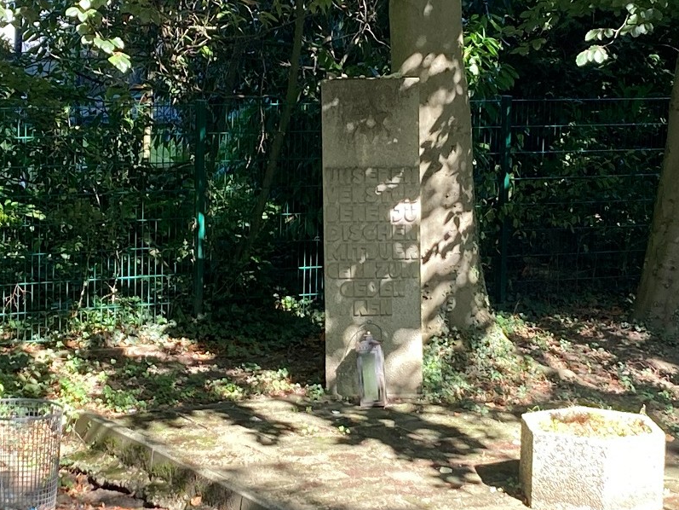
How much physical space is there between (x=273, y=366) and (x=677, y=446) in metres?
3.47

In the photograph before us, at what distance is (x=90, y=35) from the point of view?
6597mm

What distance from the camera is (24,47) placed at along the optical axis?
40.8ft

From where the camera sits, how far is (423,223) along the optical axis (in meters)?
8.59

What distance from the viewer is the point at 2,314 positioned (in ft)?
30.4

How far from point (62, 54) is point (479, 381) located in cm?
529

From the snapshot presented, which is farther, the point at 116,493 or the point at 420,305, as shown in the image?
the point at 420,305

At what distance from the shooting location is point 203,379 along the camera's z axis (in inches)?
336

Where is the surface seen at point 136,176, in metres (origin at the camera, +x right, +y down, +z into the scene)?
(-1.90, -0.74, 9.80)

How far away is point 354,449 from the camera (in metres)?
6.70

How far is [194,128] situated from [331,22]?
210 centimetres

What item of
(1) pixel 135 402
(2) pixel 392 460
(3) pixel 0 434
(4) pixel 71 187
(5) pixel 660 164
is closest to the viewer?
(3) pixel 0 434

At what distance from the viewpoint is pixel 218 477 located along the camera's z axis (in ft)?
19.7

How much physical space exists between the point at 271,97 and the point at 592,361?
12.8 feet

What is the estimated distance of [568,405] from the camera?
25.8ft

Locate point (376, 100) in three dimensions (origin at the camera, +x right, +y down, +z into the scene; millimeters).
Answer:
(273, -1153, 7789)

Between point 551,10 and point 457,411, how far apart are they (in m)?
3.90

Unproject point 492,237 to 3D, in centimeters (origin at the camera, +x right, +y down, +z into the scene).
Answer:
(160, -18, 1087)

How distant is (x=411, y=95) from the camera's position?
781 centimetres

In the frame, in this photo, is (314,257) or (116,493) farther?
(314,257)

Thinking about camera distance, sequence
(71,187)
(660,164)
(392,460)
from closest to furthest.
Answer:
(392,460) → (71,187) → (660,164)

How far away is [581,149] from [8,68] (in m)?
5.88

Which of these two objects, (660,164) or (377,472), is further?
(660,164)
